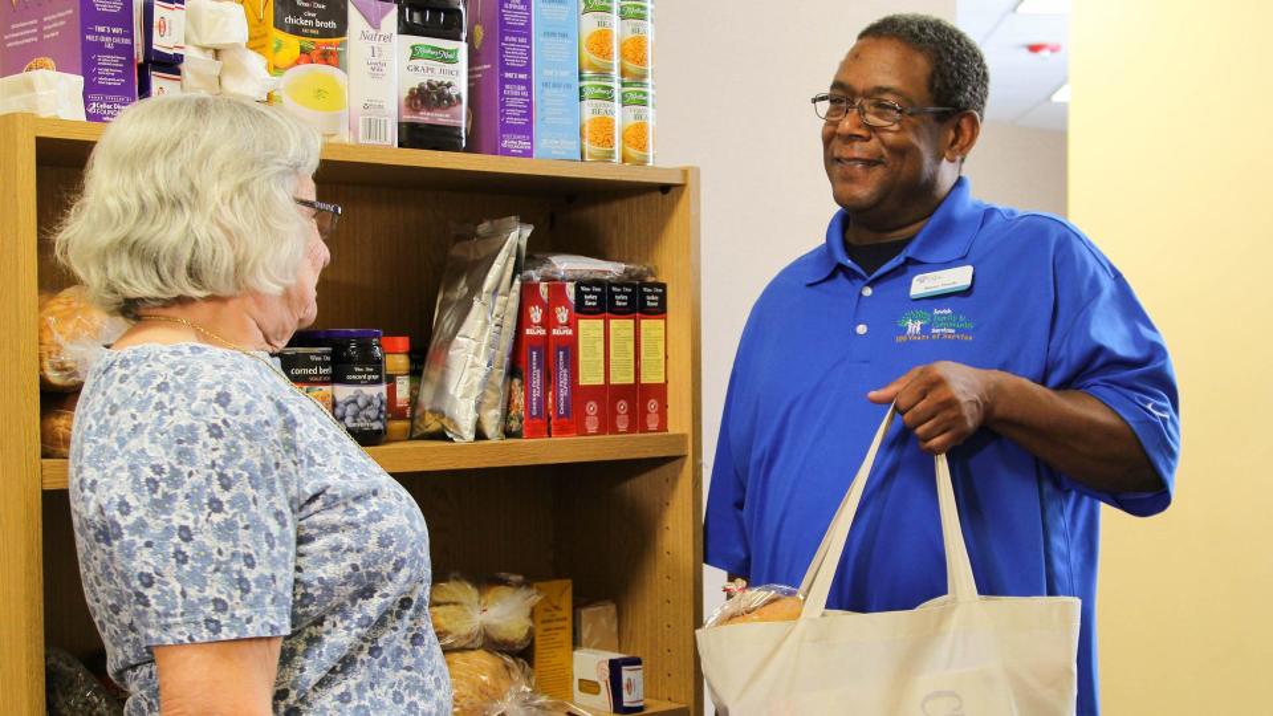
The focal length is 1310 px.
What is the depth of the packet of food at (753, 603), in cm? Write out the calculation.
Edge pixels: (714, 611), (802, 603)
True size ≈ 10.8 cm
Size in the image = √((802 − 714)² + (611 − 603)²) = 88 px
Distance = focal length × true size / size in the image = 1310 × 10.8 / 88 = 160.8 cm
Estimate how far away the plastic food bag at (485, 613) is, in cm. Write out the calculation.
Edge pixels: (430, 597), (541, 597)
True size ≈ 17.7 cm
Size in the image = 541 − 430 = 111 px
Distance = focal length × true size / size in the image = 1310 × 17.7 / 111 = 208.9 cm
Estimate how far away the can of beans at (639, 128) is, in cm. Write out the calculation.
Edge pixels: (637, 82), (637, 165)
True size ≈ 13.2 cm
Size in the image = 165 − 82 = 83 px
Distance = focal length × true size / size in the image = 1310 × 13.2 / 83 = 208.3 cm
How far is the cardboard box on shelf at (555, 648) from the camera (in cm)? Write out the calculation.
Edge pixels: (554, 579), (554, 699)
True size ≈ 20.1 cm
Size in the image = 699 − 579 = 120 px
Distance = focal length × true size / size in the image = 1310 × 20.1 / 120 = 219.4 cm
